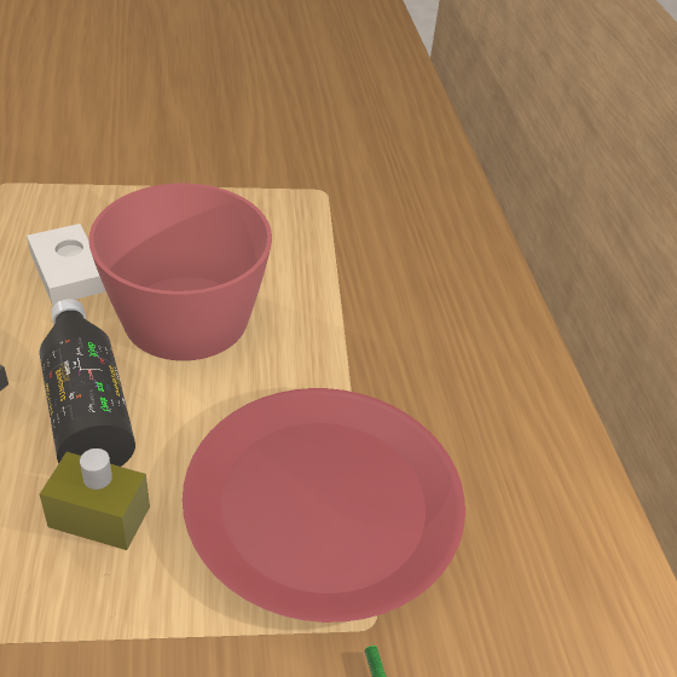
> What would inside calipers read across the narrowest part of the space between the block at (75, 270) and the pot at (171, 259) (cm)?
2.1
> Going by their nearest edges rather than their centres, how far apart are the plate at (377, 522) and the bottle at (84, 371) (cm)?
4.6
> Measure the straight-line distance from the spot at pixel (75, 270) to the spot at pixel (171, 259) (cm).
9.5
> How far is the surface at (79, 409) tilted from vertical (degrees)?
76
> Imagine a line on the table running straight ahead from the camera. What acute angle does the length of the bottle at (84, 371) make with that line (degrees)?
24
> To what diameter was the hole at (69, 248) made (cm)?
2.8
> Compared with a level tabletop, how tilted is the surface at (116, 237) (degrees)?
79
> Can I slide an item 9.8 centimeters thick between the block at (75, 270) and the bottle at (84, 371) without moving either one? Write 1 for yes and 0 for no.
0
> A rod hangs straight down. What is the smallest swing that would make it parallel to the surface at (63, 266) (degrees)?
90
